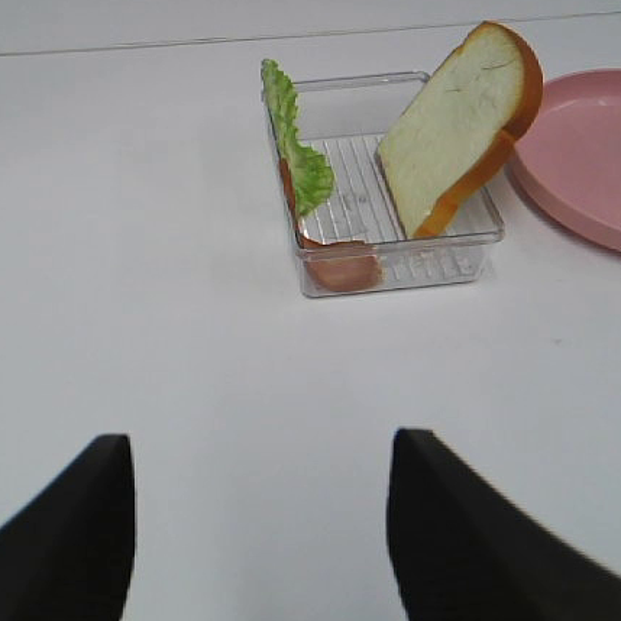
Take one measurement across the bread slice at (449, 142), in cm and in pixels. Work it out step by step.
Real size ≈ 13.5 cm
Edges: (396, 210), (526, 45)
Apparent size = √((526 − 396)² + (210 − 45)²) = 210 px
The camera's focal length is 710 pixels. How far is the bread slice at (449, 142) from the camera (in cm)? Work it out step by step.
Distance = focal length × real size / apparent size = 710 × 13.5 / 210 = 45.6 cm
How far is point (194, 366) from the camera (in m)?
0.45
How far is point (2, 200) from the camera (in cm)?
55.2
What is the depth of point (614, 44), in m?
0.68
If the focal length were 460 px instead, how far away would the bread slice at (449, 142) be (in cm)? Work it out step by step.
Distance = focal length × real size / apparent size = 460 × 13.5 / 210 = 29.6 cm
